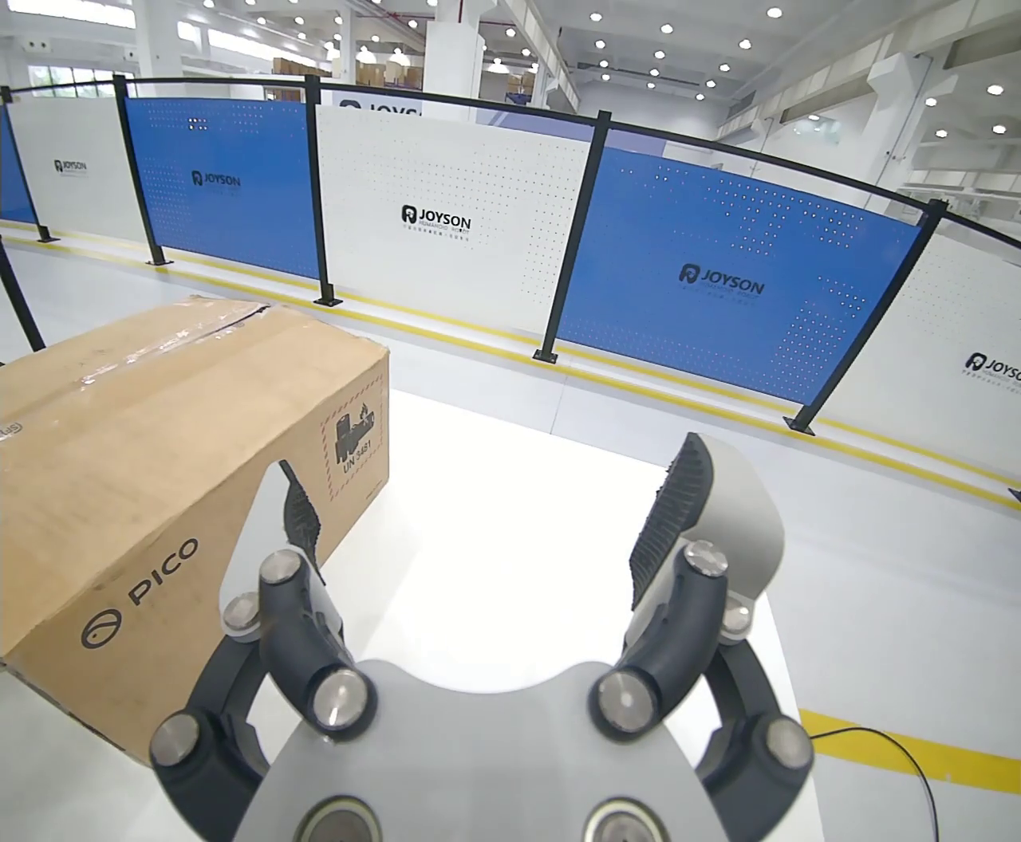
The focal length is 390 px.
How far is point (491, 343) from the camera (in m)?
2.208
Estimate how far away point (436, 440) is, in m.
0.535
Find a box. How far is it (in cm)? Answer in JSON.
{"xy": [171, 442], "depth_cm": 22.2}
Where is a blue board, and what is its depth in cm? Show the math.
Pixel: (711, 273)
Opposite edges: (582, 238), (867, 315)
Size in pixels = sqrt((867 - 582)^2 + (315 - 238)^2) = 295 px
Actual size ≈ 141.4 cm
Depth = focal length * actual size / size in pixels = 390 * 141.4 / 295 = 186.9 cm
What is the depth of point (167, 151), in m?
2.130
